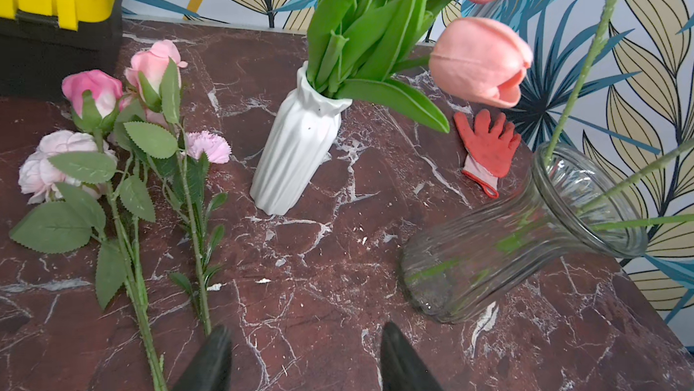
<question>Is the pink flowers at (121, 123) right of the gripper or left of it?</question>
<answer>For the pink flowers at (121, 123), it's left.</answer>
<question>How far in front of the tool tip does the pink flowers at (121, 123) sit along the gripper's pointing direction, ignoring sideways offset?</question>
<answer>Roughly 23.0 cm ahead of the tips.</answer>
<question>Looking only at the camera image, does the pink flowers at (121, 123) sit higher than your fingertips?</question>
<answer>Yes.</answer>
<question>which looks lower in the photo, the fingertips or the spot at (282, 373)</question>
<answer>The spot at (282, 373) is lower in the photo.</answer>
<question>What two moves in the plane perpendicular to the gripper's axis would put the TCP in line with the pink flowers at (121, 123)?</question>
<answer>Shift 17.7 cm left and 3.2 cm down.</answer>
